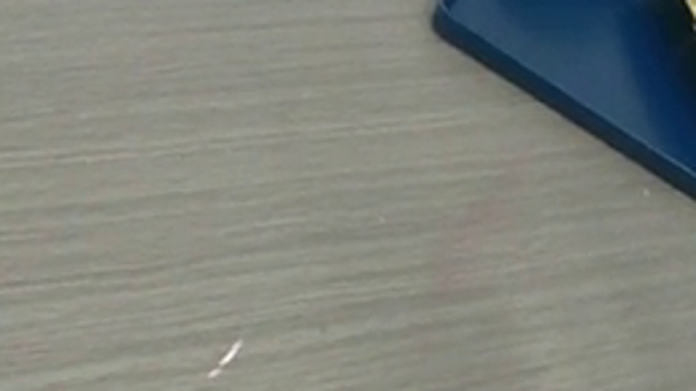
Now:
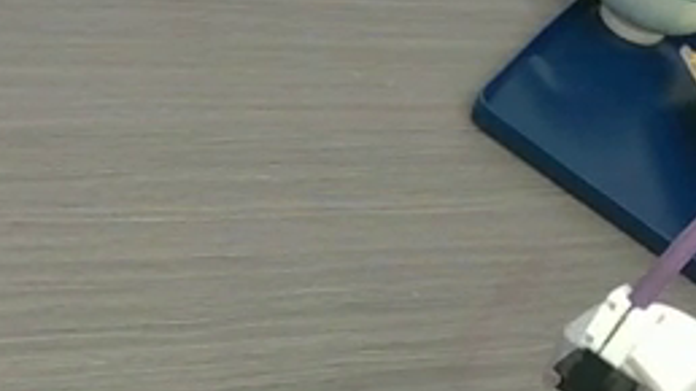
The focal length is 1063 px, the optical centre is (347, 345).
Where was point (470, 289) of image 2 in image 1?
[440, 210]
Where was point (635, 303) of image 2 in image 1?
moved
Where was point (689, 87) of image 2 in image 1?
out of view
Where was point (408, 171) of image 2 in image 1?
[368, 87]
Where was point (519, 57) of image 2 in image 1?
out of view
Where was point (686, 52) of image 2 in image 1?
out of view
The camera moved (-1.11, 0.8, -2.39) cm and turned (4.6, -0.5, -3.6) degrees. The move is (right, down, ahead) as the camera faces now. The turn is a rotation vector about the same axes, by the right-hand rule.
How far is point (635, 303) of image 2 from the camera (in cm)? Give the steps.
Match in image 1: it moved, so can't triangulate
Estimated depth: about 34.3 cm
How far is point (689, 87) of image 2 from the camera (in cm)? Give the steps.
Match in image 1: out of view, so can't triangulate
Estimated depth: about 69.3 cm
